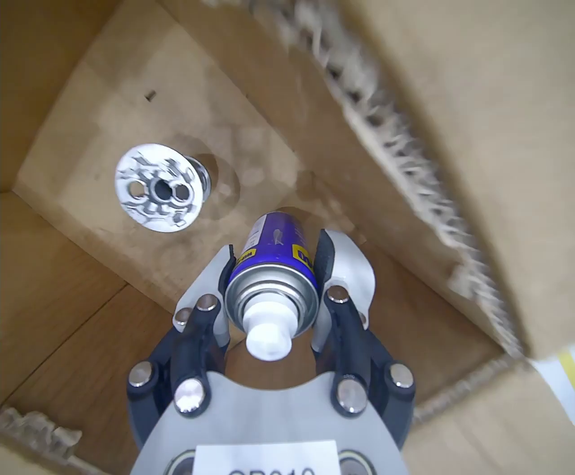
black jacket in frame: no
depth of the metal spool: 149 millimetres
